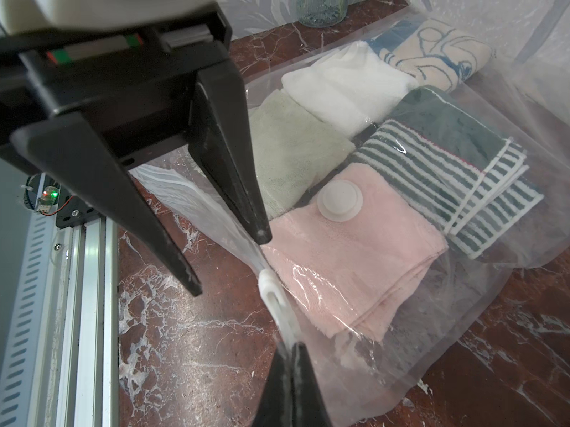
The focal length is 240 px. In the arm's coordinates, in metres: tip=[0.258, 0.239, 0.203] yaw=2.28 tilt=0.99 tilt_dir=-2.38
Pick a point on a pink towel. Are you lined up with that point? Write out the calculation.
Pink towel: pixel (350, 267)
Going straight down, the gripper lands at: (305, 359)
Gap right in the image ≈ 0.051 m
Gap up in the image ≈ 0.081 m
Image right, in the arm's axes = (cos(yaw), sin(yaw)) = (cos(2.28), sin(2.28)) = (-0.651, 0.759)
Image up, in the arm's axes = (-sin(yaw), cos(yaw)) = (-0.759, -0.651)
Move = gap right × image right + gap up × image up = 0.051 × (-0.651, 0.759) + 0.081 × (-0.759, -0.651) = (-0.095, -0.014) m
Target = tip + move = (0.258, 0.239) + (-0.095, -0.014) = (0.163, 0.225) m
Length of the move = √((-0.095)² + (-0.014)²) = 0.096 m
Lined up (within 0.02 m)? 0.096 ≥ 0.02, so no
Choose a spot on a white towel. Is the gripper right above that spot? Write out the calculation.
White towel: pixel (350, 88)
Going straight down, the gripper lands at: (305, 359)
Gap right in the image ≈ 0.085 m
Gap up in the image ≈ 0.370 m
Image right, in the arm's axes = (cos(yaw), sin(yaw)) = (cos(2.28), sin(2.28)) = (-0.651, 0.759)
Image up, in the arm's axes = (-sin(yaw), cos(yaw)) = (-0.759, -0.651)
Move = gap right × image right + gap up × image up = 0.085 × (-0.651, 0.759) + 0.370 × (-0.759, -0.651) = (-0.336, -0.176) m
Target = tip + move = (0.258, 0.239) + (-0.336, -0.176) = (-0.078, 0.063) m
Length of the move = √((-0.336)² + (-0.176)²) = 0.379 m
Lined up (within 0.02 m)? 0.379 ≥ 0.02, so no
